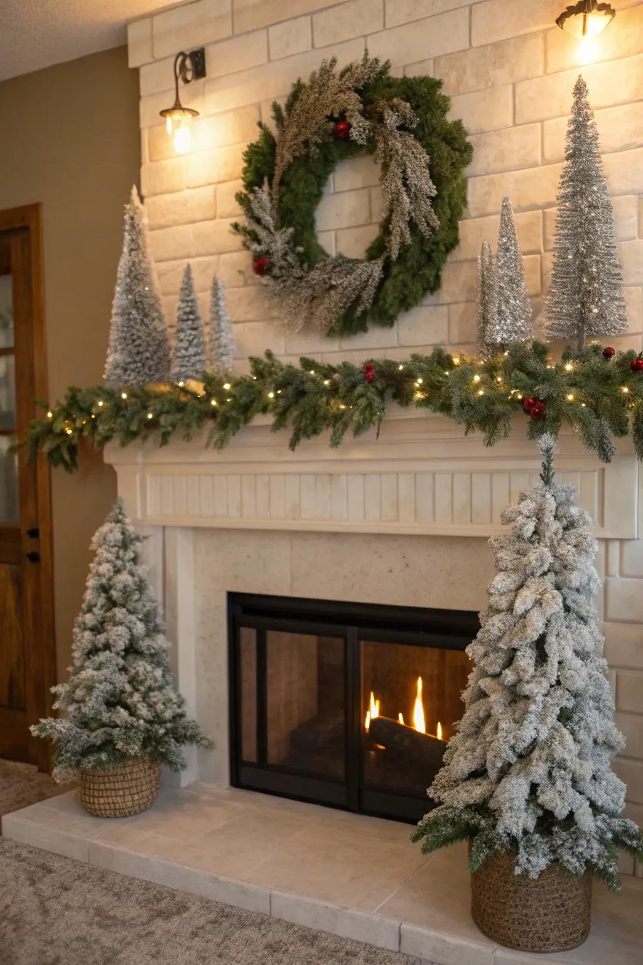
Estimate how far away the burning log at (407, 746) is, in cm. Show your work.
Opposite edges: (368, 728), (443, 758)
Actual size ≈ 26.0 cm
Size in the image = √((443 − 368)² + (758 − 728)²) = 81 px
Focal length ≈ 910 px
Distance from the camera = focal length × actual size / size in the image = 910 × 26.0 / 81 = 292.1 cm
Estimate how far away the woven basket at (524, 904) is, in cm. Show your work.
Opposite edges: (470, 903), (592, 903)
Actual size ≈ 28.7 cm
Size in the image = 592 − 470 = 122 px
Distance from the camera = focal length × actual size / size in the image = 910 × 28.7 / 122 = 214.1 cm
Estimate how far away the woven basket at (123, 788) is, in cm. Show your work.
Opposite edges: (78, 797), (159, 780)
Actual size ≈ 27.4 cm
Size in the image = √((159 − 78)² + (797 − 780)²) = 83 px
Distance from the camera = focal length × actual size / size in the image = 910 × 27.4 / 83 = 300.4 cm
